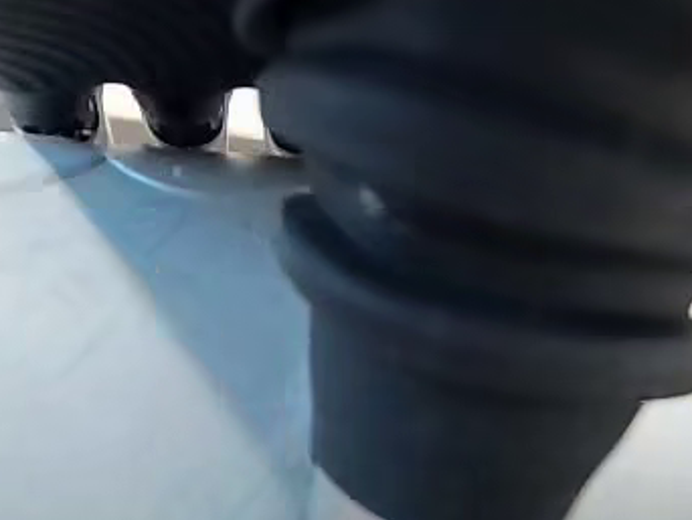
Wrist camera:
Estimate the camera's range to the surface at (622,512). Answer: 3.7 in.
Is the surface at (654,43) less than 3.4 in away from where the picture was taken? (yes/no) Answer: Yes.
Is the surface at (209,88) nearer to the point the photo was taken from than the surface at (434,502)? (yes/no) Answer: No.
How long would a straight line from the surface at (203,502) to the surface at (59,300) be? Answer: 1.3 in.
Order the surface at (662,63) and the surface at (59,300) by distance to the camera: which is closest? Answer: The surface at (662,63).
